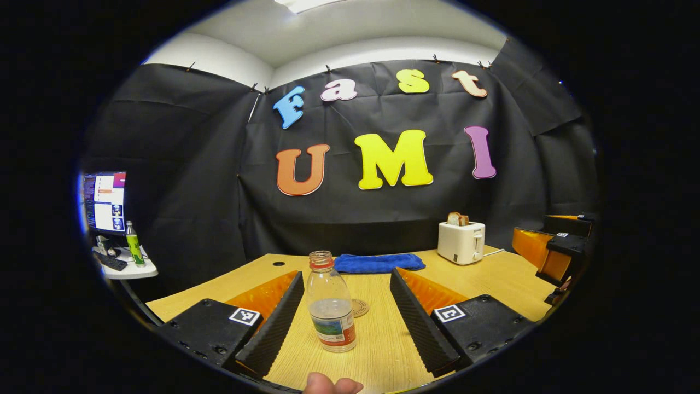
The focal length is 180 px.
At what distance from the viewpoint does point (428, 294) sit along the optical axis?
0.325ft

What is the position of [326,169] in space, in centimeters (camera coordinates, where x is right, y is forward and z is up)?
(-10.6, 83.2, 17.7)

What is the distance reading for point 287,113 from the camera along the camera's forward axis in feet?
3.08

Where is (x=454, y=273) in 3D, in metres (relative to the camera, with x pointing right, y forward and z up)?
(0.351, 0.457, -0.273)

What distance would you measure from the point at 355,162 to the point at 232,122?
883mm

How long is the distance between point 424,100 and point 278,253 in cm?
125.5

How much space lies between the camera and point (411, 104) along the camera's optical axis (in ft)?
2.47

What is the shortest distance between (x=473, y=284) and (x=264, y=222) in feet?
3.26

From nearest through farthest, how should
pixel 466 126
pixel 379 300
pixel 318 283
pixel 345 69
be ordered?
pixel 318 283 → pixel 379 300 → pixel 466 126 → pixel 345 69

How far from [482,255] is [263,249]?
1072mm

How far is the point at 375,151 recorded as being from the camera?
0.78m

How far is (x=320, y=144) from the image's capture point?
855 millimetres

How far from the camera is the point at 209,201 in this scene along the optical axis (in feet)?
2.37

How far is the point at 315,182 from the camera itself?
84.0 centimetres

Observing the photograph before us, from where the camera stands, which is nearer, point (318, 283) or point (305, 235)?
point (318, 283)

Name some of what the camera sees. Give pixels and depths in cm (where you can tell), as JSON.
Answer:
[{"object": "water bottle", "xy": [332, 310]}, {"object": "wooden table", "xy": [492, 279]}, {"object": "blue towel", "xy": [378, 262], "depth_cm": 61.5}]

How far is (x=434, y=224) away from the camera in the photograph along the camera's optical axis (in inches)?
28.21

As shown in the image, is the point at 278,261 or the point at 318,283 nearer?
the point at 318,283
